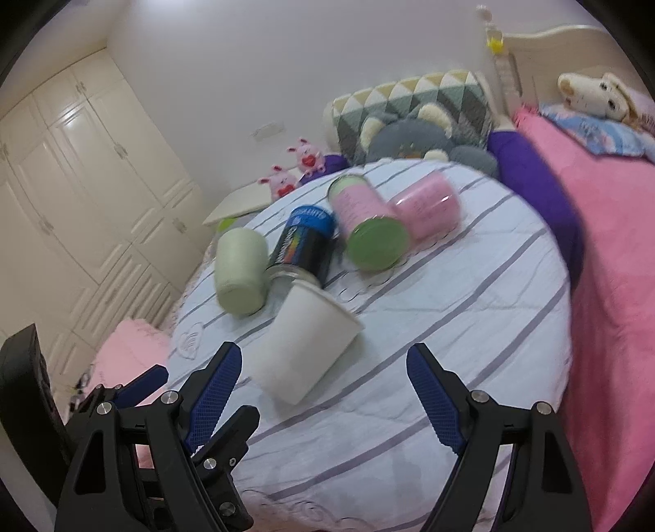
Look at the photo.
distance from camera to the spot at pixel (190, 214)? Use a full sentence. In camera coordinates, the spot at pixel (190, 214) has a depth of 179.3 cm.
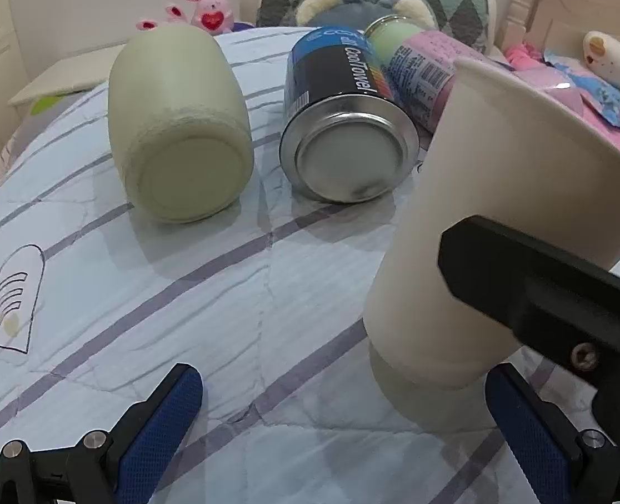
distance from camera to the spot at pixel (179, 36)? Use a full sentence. In camera coordinates, the spot at pixel (179, 36) has a depth of 15.1 cm.
